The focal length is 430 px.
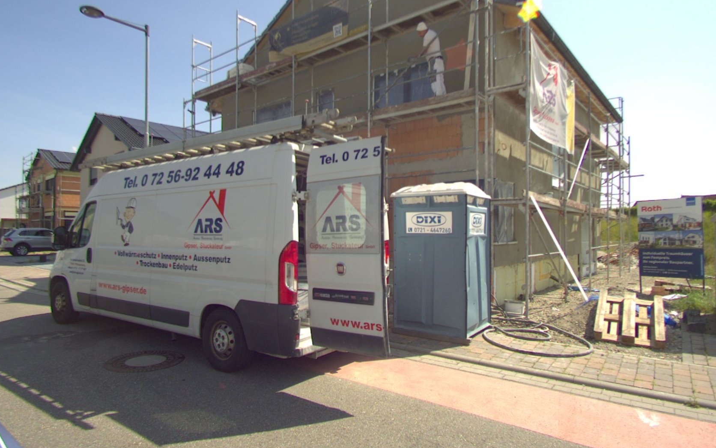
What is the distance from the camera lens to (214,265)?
4.54 meters

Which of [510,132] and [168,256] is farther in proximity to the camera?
[510,132]

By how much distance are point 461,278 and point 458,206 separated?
3.12 ft

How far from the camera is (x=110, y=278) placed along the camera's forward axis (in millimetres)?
5674

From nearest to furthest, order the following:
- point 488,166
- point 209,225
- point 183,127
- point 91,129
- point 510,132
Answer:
point 209,225
point 488,166
point 510,132
point 183,127
point 91,129

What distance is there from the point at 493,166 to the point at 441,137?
4.59ft

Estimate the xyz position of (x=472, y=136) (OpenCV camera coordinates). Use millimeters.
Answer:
(2486, -1851, 9419)

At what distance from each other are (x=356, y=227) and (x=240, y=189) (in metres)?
1.43

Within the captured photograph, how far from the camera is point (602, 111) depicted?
1583 cm

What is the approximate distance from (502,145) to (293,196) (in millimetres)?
6576

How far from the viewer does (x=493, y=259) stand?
6.76 metres

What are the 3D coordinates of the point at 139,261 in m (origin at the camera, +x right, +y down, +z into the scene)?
(-2.77, 0.46, 5.26)

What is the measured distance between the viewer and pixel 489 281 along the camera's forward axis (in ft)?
22.0

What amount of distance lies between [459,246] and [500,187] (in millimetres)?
3911

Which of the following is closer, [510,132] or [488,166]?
[488,166]

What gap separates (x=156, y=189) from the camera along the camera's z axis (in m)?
5.26

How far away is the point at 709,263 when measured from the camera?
875cm

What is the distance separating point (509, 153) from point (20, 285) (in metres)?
13.3

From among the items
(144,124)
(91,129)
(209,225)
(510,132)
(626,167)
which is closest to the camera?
(209,225)

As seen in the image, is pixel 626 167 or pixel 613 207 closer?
pixel 613 207

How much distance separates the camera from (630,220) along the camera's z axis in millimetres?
17735

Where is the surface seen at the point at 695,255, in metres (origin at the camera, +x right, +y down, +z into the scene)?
(6.70, 0.61, 8.93)

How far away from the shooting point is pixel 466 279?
5847 mm
